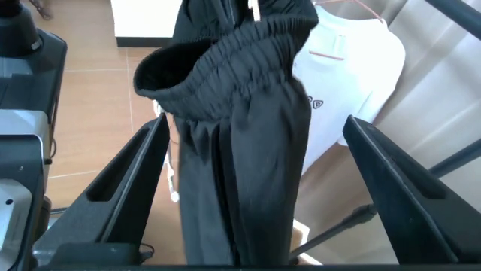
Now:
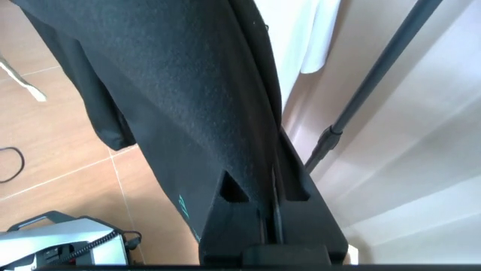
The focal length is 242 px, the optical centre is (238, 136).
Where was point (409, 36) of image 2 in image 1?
[456, 167]
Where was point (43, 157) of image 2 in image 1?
[74, 150]
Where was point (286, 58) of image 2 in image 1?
[329, 129]
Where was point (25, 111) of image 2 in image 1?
[69, 102]
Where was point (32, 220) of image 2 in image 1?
[59, 210]
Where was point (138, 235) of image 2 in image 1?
[151, 250]
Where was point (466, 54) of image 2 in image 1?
out of view
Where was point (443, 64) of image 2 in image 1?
[466, 175]
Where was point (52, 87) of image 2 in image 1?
[98, 87]
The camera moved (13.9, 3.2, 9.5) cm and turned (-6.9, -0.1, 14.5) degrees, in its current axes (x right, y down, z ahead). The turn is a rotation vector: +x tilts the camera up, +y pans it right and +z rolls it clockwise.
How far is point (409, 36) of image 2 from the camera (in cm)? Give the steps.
Match in image 1: (456, 167)
Lens distortion: small
Without the rotation = (456, 167) rotated by (6.9, 0.1, -14.5) degrees = (455, 82)
Parallax in x = 455 - 409 = 46 px
Pixels from centre = 455 - 238 = 217 px
Depth = (focal length · move right - pixels from centre · move ahead) / parallax = (242 · 13.9 - 217 · 9.5) / 46 = (3363.8 - 2061.5) / 46 = 1302.3 / 46 = 28.3 cm
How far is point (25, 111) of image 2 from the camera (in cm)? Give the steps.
Match in image 1: (69, 102)
Lens distortion: too large to triangulate
Depth by eye ≈ 137.9 cm
